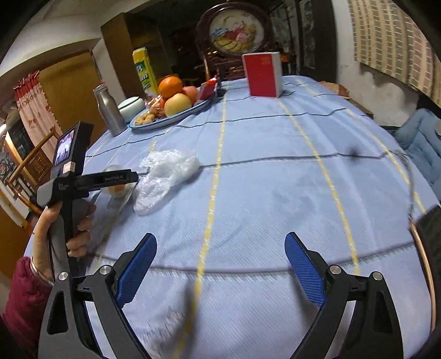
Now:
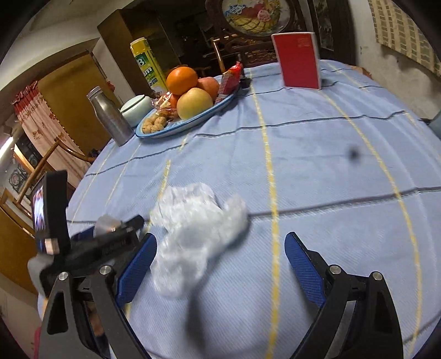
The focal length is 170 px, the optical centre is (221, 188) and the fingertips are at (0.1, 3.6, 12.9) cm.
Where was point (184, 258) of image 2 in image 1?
[157, 183]
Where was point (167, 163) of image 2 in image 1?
[153, 143]
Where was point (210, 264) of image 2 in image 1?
[172, 191]
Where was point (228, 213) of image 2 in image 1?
[187, 157]
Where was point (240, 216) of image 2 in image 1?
[194, 161]
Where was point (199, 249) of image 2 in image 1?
[167, 178]
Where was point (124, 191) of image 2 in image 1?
[117, 163]
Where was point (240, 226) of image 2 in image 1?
[194, 168]
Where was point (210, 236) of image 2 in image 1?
[174, 169]
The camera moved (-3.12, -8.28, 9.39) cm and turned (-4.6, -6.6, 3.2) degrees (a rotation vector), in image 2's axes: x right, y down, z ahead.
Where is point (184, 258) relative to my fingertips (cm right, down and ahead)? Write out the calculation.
In image 1: (157, 183)
Lens distortion: small
Without the rotation = (157, 183) rotated by (4.6, 6.6, -3.2) degrees = (178, 173)
Shift in y = 173 - 258 = -85 px
Pixels from centre = 173 - 188 = -15 px
Depth = (focal length · move down - pixels from centre · move ahead) / shift = (170 · (-8.28) - (-15) · 9.39) / (-85) = (-1407.6 - (-140.85)) / (-85) = -1266.75 / (-85) = 14.9 cm
Right of the camera ≈ -3.5 cm
Down from the camera ≈ 6.6 cm
Offset = (right, down, depth) - fingertips = (-3.5, 6.6, 14.9) - (0.1, 3.6, 12.9) = (-3.6, 3.0, 2.0) cm
Between the fingers? no
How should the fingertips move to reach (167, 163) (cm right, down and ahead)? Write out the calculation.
In image 1: (153, 143)
Lens distortion: too large to triangulate
Depth by eye ≈ 28.1 cm
Right of the camera ≈ -9.4 cm
Down from the camera ≈ -4.3 cm
Offset = (right, down, depth) - fingertips = (-9.4, -4.3, 28.1) - (0.1, 3.6, 12.9) = (-9.5, -7.9, 15.2) cm
Between the fingers? no
